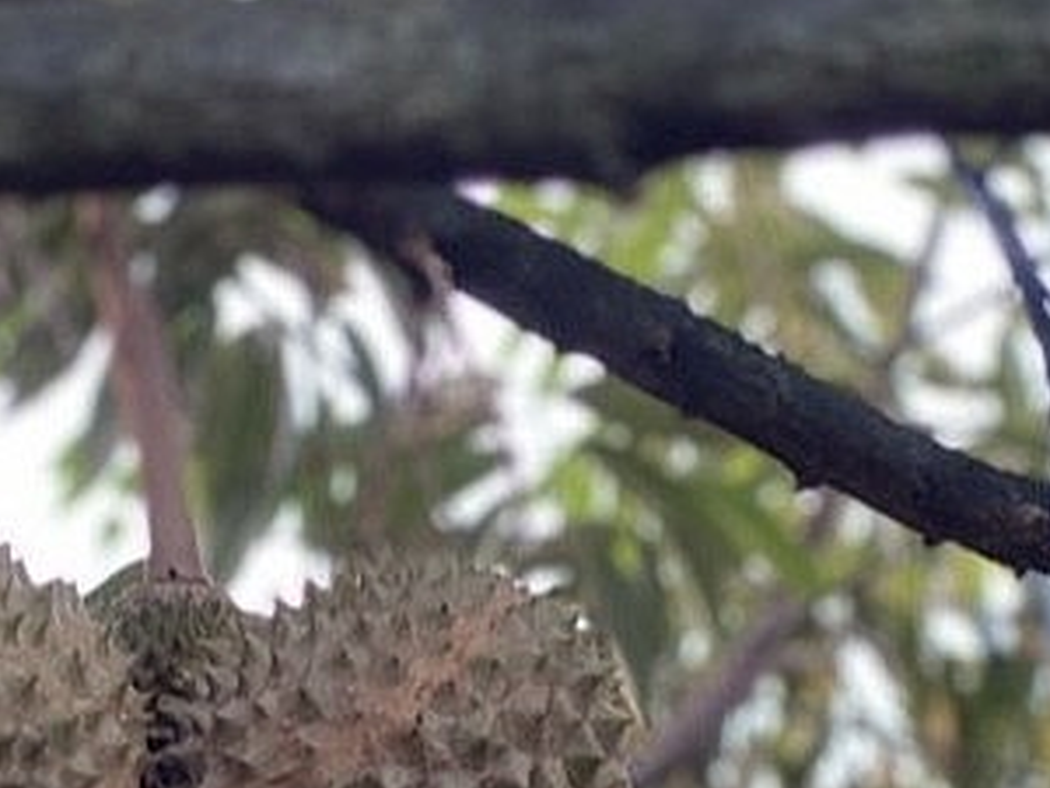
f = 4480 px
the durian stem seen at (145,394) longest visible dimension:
0.12 metres
